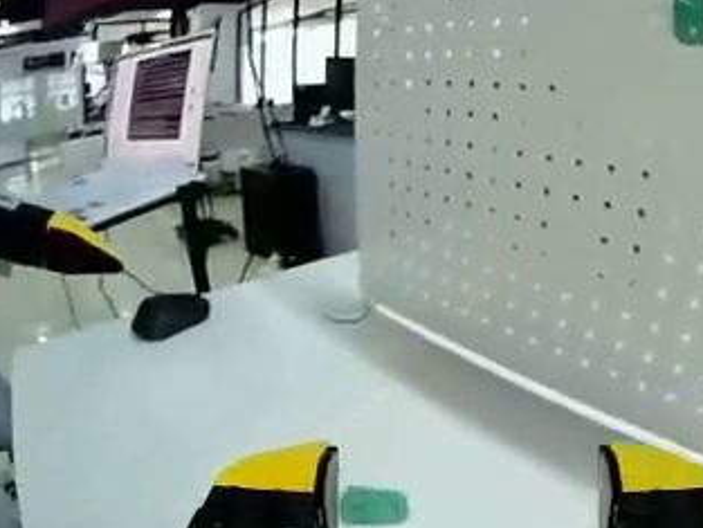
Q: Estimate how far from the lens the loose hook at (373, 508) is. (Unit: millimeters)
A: 279 millimeters, roughly.
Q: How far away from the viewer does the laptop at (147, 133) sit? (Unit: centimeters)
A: 80.8 centimeters, roughly.
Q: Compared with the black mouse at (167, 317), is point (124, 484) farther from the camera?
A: nope
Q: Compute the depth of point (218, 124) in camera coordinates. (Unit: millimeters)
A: Maybe 4532 millimeters.
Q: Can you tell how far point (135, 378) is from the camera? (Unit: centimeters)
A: Estimated at 43.2 centimeters.
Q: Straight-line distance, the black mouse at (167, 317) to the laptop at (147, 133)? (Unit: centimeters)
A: The distance is about 45.5 centimeters.
